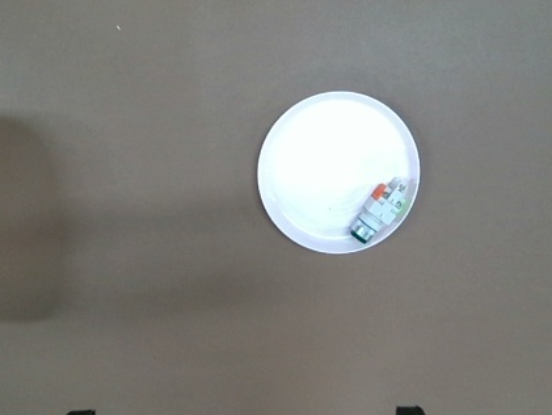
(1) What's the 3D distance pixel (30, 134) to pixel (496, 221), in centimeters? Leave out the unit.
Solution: 56.0
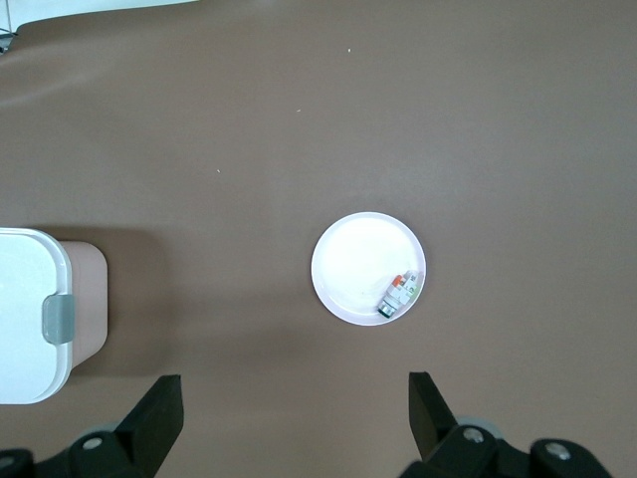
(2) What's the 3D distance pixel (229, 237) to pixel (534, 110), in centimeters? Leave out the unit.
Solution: 54.4
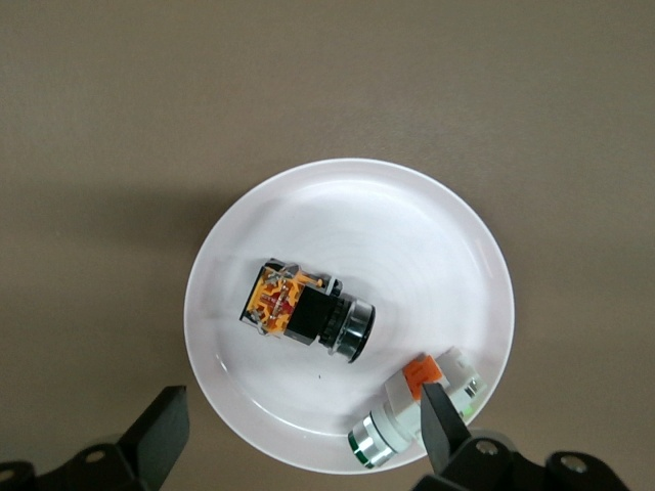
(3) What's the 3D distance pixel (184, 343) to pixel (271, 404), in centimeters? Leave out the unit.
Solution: 6.5
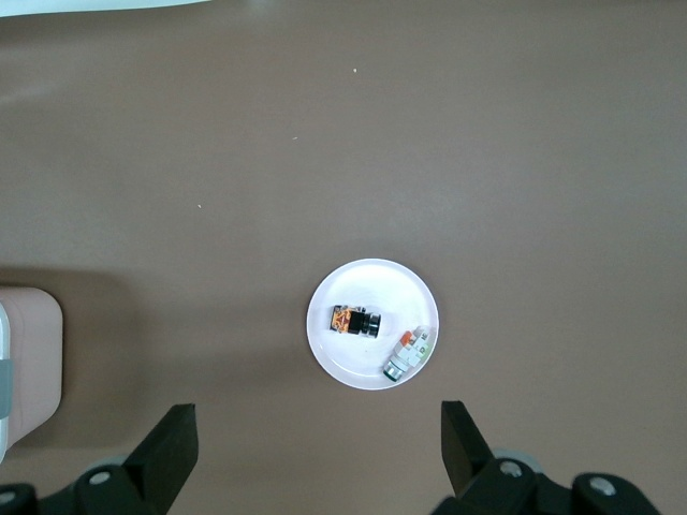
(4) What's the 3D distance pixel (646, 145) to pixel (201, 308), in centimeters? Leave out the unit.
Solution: 68.3
